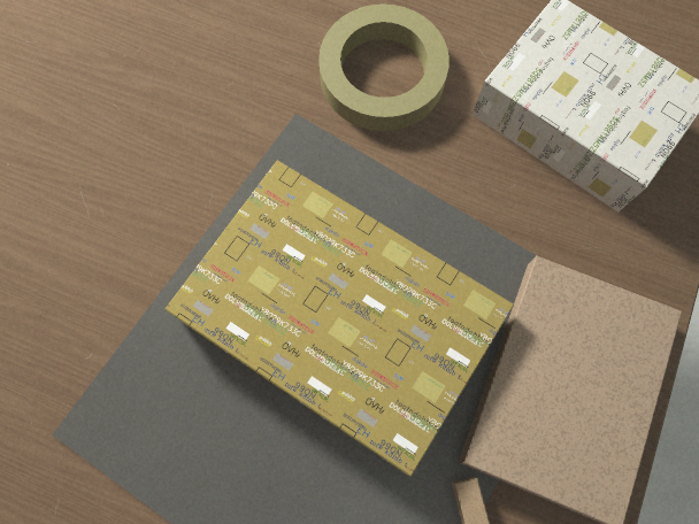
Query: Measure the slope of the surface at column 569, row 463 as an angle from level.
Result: 0°
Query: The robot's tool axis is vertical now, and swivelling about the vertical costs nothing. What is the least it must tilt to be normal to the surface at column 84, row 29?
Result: 0°
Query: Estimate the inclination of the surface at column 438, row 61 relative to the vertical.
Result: 90°
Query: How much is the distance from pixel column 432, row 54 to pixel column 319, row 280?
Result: 23.3 cm
